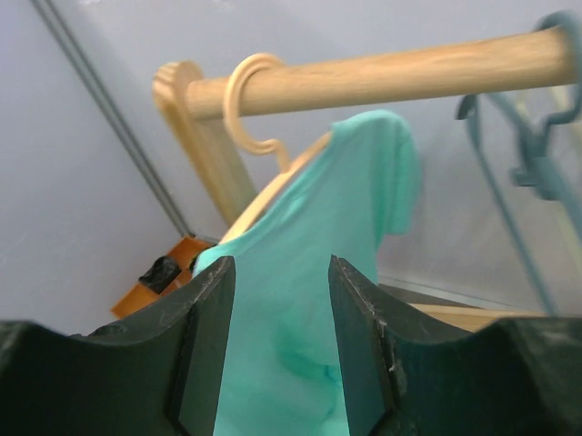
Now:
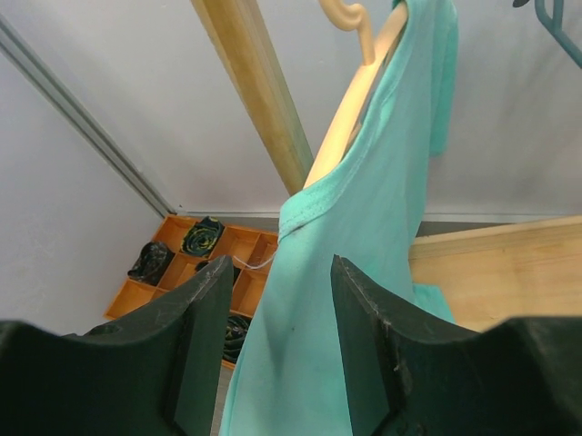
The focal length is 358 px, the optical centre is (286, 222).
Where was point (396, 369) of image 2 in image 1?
on the gripper
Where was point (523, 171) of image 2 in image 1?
[492, 261]
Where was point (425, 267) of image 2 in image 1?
hidden
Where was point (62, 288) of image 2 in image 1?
[82, 279]
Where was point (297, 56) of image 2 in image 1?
[303, 131]
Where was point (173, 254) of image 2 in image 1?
[180, 271]
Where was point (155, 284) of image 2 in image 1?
[159, 293]
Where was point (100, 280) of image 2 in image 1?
[115, 279]
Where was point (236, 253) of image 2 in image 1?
hidden
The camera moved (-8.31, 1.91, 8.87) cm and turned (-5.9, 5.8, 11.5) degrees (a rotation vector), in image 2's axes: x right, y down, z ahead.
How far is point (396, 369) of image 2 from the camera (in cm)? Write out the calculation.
Same point in image 1: it moves with the camera, so can't triangulate
Depth ≈ 6.3 cm
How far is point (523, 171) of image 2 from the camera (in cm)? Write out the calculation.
Same point in image 1: (492, 261)
Lens distortion: small
Without the rotation = (492, 261) rotated by (5.9, -5.8, -11.5) degrees = (446, 187)
Parallax in x = 446 - 523 = -77 px
Pixels from centre = 446 - 286 = 160 px
Depth = (focal length × move right - pixels from centre × move ahead) / parallax = (358 × (-8.31) - 160 × 8.87) / (-77) = (-2974.98 - 1419.2) / (-77) = -4394.18 / (-77) = 57.1 cm
